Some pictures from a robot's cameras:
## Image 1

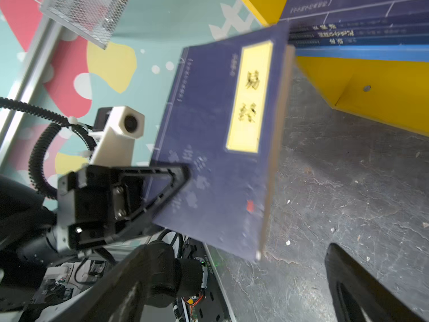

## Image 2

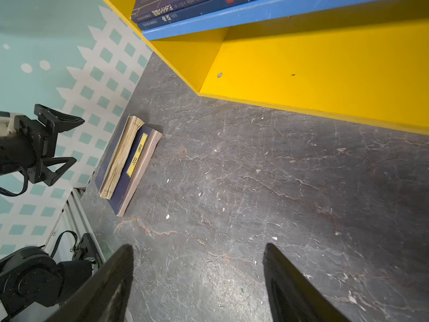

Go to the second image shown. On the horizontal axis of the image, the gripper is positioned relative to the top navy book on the right.
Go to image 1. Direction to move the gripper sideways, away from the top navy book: left.
